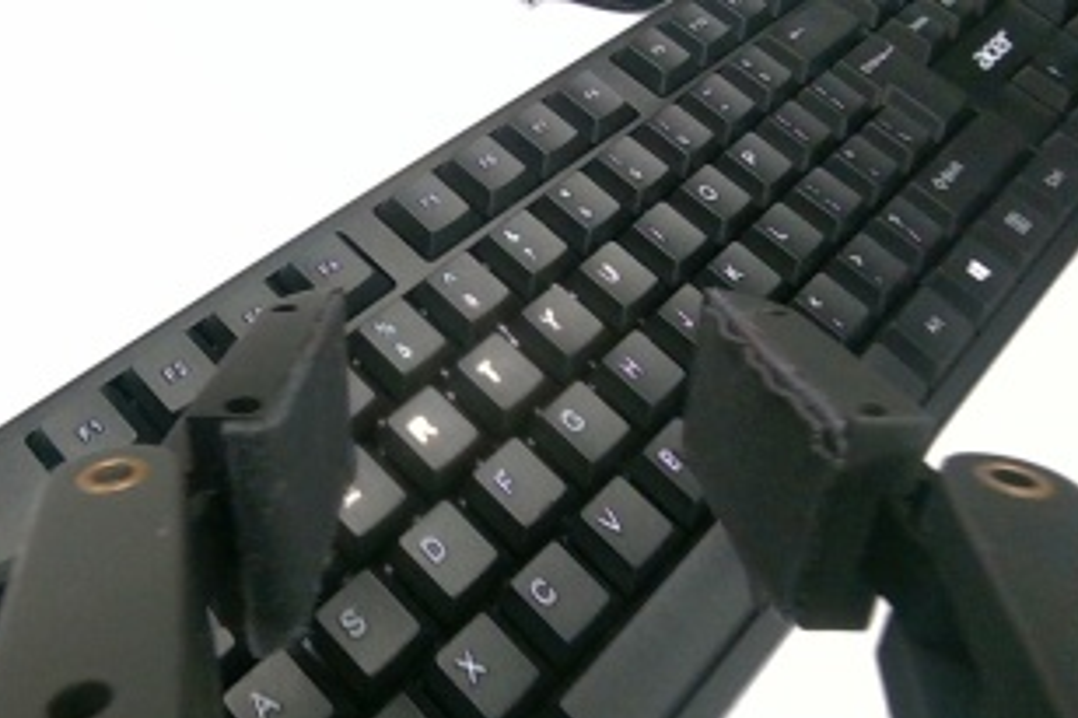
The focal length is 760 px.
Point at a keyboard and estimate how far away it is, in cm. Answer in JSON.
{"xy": [852, 159], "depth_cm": 19.3}
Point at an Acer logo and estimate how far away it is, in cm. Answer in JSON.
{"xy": [995, 47], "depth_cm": 23.2}
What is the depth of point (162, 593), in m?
0.063
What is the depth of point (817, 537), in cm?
8.2
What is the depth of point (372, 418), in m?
0.147
